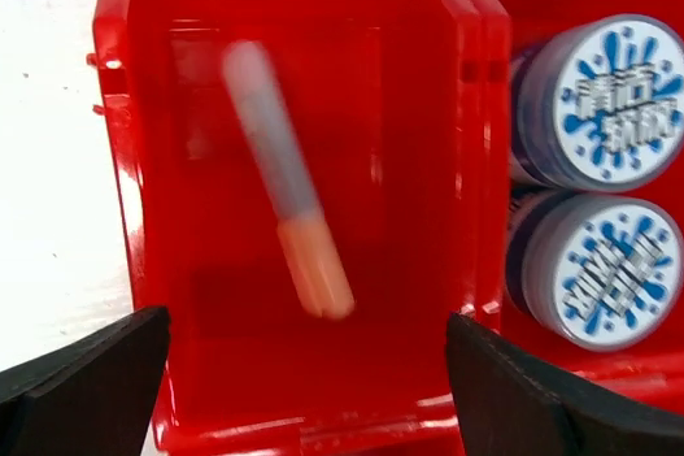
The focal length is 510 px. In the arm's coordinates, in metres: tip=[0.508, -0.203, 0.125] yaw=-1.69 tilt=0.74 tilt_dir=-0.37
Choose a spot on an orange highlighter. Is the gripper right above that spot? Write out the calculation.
Orange highlighter: pixel (322, 287)
Going straight down, the gripper lands at: (267, 266)
Gap right in the image ~ 0.024 m
Gap up in the image ~ -0.008 m
Image right, in the arm's axes = (cos(yaw), sin(yaw)) = (cos(-1.69), sin(-1.69)) = (-0.119, -0.993)
Image up, in the arm's axes = (-sin(yaw), cos(yaw)) = (0.993, -0.119)
Move = gap right * image right + gap up * image up = 0.024 * (-0.119, -0.993) + (-0.008) * (0.993, -0.119) = (-0.011, -0.023) m
New position = tip + move = (0.508, -0.203) + (-0.011, -0.023) = (0.497, -0.226) m
Length of the move = sqrt((-0.011)**2 + (-0.023)**2) = 0.025 m
Lined up (within 0.02 m)? 0.025 >= 0.02, so no
